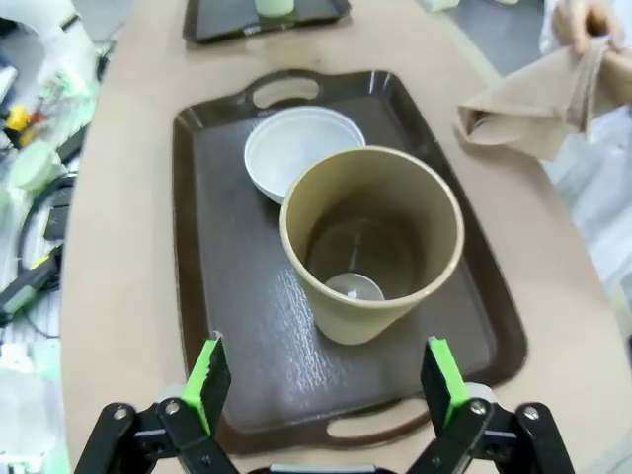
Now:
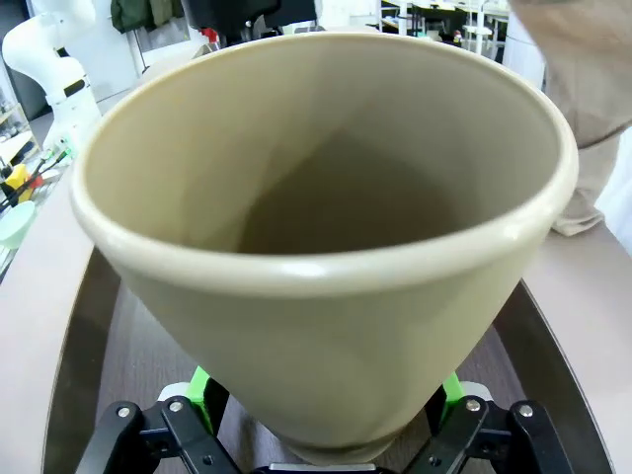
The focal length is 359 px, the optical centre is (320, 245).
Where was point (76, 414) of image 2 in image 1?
[197, 322]
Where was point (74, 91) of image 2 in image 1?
[68, 28]
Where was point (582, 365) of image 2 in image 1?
[514, 271]
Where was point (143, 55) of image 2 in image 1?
out of view
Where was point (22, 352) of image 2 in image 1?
[119, 287]
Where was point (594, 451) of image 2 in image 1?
[517, 325]
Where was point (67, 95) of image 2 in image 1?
[61, 33]
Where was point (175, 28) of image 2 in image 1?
out of view
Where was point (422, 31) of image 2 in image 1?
out of view
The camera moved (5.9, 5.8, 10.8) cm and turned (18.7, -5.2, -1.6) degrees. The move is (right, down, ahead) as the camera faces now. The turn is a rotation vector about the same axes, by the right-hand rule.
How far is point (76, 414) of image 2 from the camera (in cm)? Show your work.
In image 1: (197, 322)
Lens distortion: too large to triangulate
Depth by eye ≈ 16.1 cm
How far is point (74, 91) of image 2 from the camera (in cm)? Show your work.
In image 1: (68, 28)
Lens distortion: too large to triangulate
Depth by eye ≈ 63.2 cm
